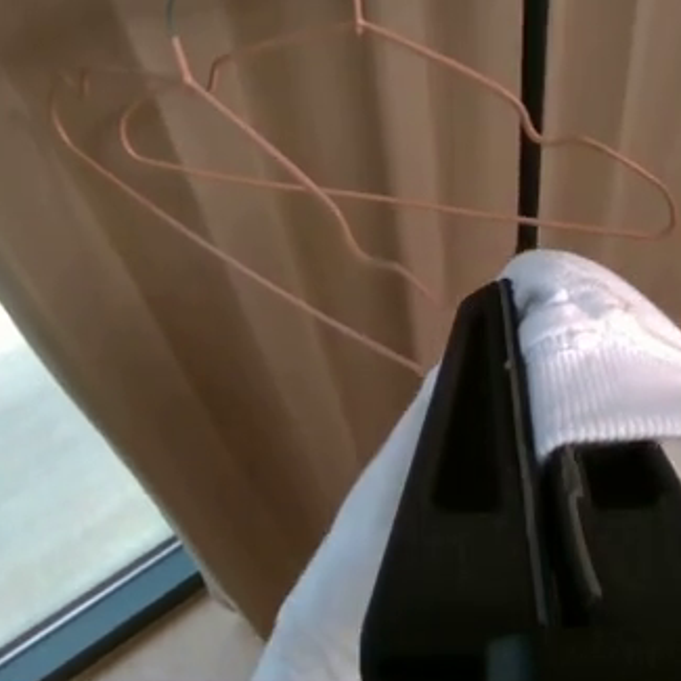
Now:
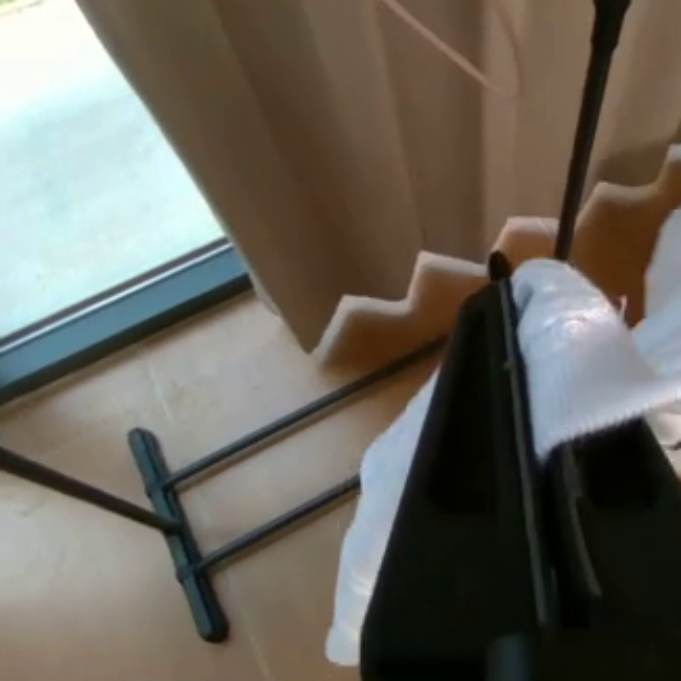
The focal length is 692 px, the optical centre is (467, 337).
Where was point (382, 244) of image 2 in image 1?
[322, 486]
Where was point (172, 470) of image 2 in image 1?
out of view
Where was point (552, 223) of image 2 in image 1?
hidden
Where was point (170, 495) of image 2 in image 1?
out of view
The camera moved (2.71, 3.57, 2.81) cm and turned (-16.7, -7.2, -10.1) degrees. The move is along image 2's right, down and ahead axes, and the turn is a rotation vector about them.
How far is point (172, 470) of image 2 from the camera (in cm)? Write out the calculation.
Same point in image 1: out of view, so can't triangulate
Estimated depth ≈ 128.9 cm
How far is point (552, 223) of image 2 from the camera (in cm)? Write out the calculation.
Same point in image 1: hidden, so can't triangulate
Estimated depth ≈ 147.7 cm
